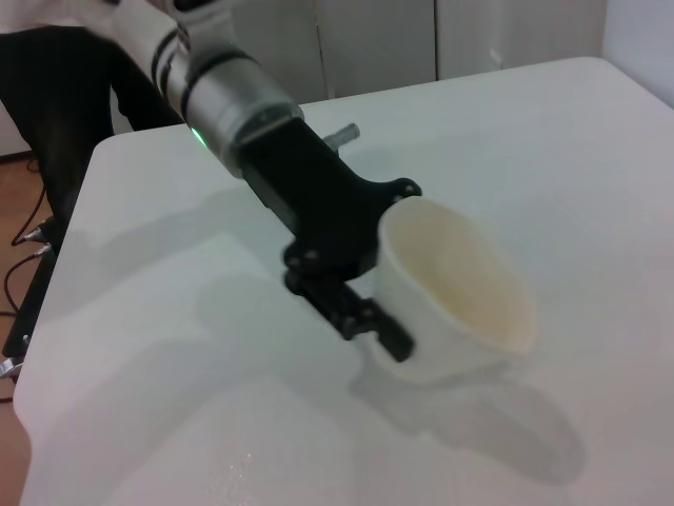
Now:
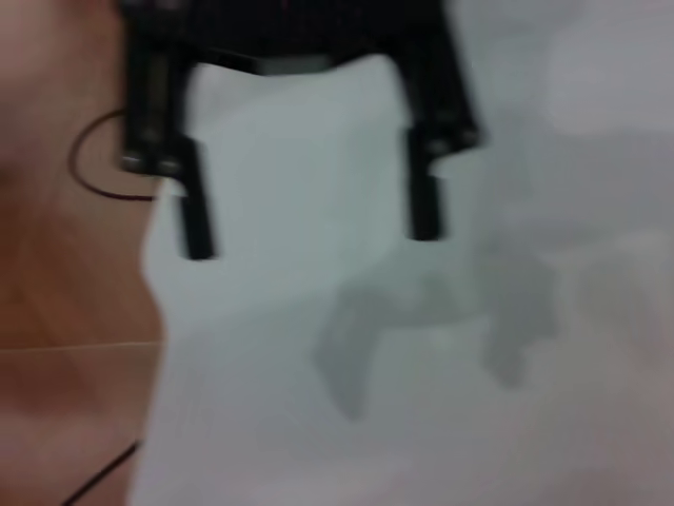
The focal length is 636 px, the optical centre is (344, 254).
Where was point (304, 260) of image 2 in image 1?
[145, 383]
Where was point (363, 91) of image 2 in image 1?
[189, 264]
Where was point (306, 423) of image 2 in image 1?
[147, 491]
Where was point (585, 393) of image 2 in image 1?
[337, 437]
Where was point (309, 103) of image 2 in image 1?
[148, 276]
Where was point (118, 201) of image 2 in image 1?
out of view
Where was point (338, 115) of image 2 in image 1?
[171, 282]
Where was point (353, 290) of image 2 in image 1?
[182, 398]
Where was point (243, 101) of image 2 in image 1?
[97, 279]
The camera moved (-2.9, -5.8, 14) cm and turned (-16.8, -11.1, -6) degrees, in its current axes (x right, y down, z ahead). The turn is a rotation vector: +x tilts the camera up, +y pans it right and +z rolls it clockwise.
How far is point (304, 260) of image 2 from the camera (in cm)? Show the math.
In image 1: (145, 383)
Lens distortion: small
Corrected for the turn = (145, 383) rotated by (16.8, 11.1, 6) degrees = (274, 179)
Disparity in y = 179 - 260 = -81 px
Pixels from centre = 179 - 254 = -75 px
Depth = (focal length · move down - pixels from centre · move ahead) / disparity = (636 · (-5.8) - (-75) · 14) / (-81) = (-3688.8 - (-1050)) / (-81) = -2638.8 / (-81) = 32.6 cm
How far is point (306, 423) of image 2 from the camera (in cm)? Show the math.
In image 1: (147, 491)
Lens distortion: small
Corrected for the turn = (147, 491) rotated by (16.8, 11.1, 6) degrees = (272, 276)
Disparity in y = 276 - 423 = -147 px
Pixels from centre = 276 - 254 = 22 px
Depth = (focal length · move down - pixels from centre · move ahead) / disparity = (636 · (-5.8) - 22 · 14) / (-147) = (-3688.8 - 308) / (-147) = -3996.8 / (-147) = 27.2 cm
